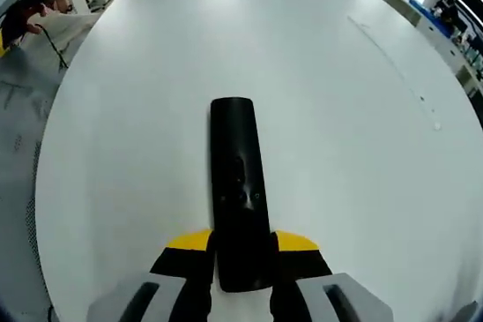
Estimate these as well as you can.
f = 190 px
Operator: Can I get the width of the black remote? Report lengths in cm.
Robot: around 3.5 cm
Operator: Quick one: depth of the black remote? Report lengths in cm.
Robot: around 10.4 cm
